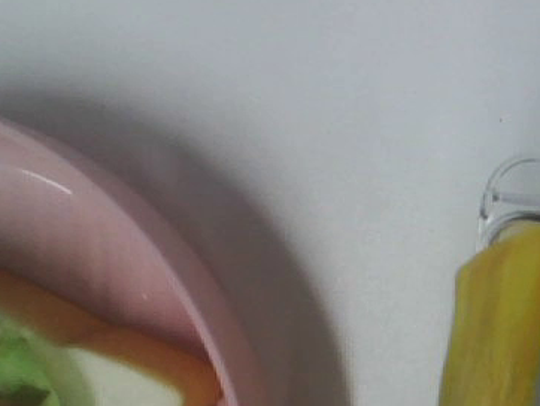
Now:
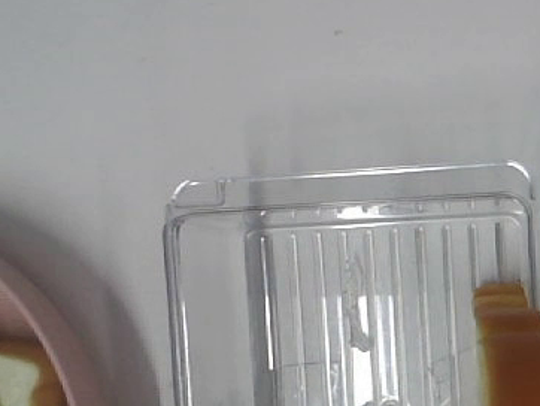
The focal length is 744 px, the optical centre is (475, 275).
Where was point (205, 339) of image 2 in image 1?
[436, 379]
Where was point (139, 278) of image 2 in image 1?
[349, 267]
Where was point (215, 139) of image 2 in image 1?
[512, 67]
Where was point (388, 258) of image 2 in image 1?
out of view
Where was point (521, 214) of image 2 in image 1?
out of view
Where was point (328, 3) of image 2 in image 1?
out of view
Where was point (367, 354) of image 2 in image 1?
out of view
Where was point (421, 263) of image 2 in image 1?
out of view
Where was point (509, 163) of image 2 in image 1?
out of view
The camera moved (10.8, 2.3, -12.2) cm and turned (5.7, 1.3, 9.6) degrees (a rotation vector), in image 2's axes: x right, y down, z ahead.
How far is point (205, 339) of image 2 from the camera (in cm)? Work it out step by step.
In image 1: (436, 379)
Lens distortion: small
With the camera's turn undone = (436, 379) rotated by (-5.7, -1.3, -9.6) degrees = (443, 462)
Shift in x = 443 - 205 = 238 px
Pixels from centre = 443 - 475 = -32 px
Depth = (focal length × move right - pixels from centre × move ahead) / shift = (744 × 10.8 - (-32) × (-12.2)) / 238 = (8035.2 - 390.4) / 238 = 7644.8 / 238 = 32.1 cm
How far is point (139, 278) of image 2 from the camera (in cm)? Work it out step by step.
In image 1: (349, 267)
Lens distortion: small
With the camera's turn undone = (349, 267) rotated by (-5.7, -1.3, -9.6) degrees = (338, 364)
Shift in x = 338 - 139 = 199 px
Pixels from centre = 338 - 475 = -137 px
Depth = (focal length × move right - pixels from centre × move ahead) / shift = (744 × 10.8 - (-137) × (-12.2)) / 199 = (8035.2 - 1671.4) / 199 = 6363.8 / 199 = 32.0 cm
